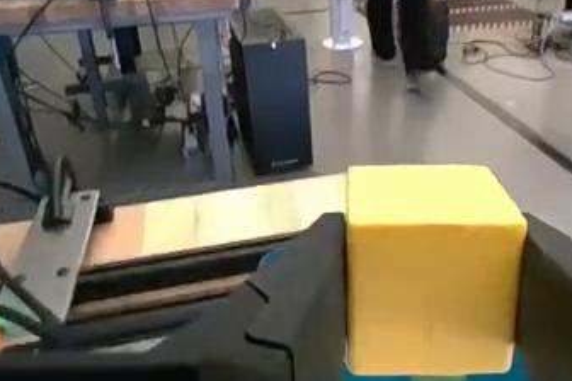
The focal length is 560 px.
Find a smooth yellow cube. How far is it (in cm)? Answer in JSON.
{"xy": [436, 220], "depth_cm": 9.4}
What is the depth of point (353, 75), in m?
3.338
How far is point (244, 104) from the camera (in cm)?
217.2
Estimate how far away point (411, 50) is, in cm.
326.1
